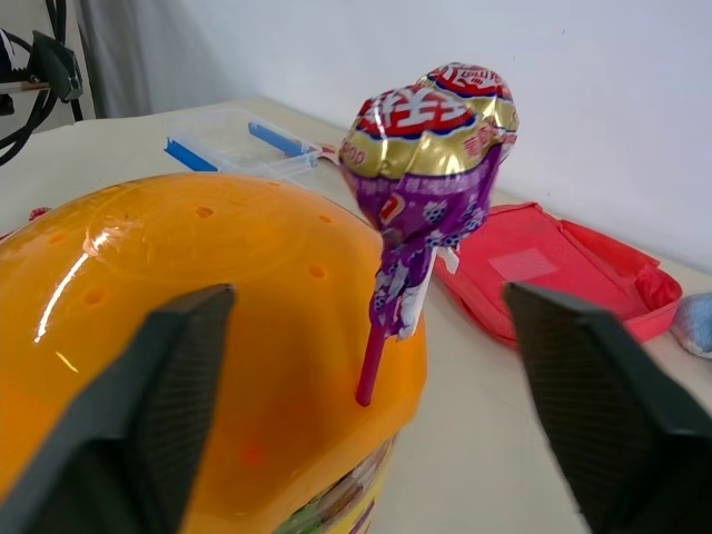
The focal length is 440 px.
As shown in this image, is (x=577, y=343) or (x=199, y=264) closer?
(x=577, y=343)

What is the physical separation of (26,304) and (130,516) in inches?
3.40

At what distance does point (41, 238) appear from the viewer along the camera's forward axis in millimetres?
138

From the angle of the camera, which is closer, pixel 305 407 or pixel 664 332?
pixel 305 407

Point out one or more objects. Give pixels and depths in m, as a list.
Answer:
- purple-wrapped round lollipop (423, 184): 0.076 m

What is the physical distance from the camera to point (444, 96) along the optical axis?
76 mm

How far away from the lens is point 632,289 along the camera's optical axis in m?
0.46

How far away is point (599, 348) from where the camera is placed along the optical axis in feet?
0.23

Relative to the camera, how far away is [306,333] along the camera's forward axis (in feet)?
0.39

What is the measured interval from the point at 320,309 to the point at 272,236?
0.03 m

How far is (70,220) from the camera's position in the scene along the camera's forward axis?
14.4 centimetres

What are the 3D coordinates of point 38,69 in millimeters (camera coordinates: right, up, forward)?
(-191, 121, 270)

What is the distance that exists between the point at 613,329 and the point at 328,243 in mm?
89

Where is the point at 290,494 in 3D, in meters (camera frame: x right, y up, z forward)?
(-0.013, -0.053, 0.101)

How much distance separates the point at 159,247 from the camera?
0.13m

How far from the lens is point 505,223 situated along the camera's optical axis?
0.54 metres

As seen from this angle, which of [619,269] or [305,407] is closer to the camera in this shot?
[305,407]

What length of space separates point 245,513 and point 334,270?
0.07 meters
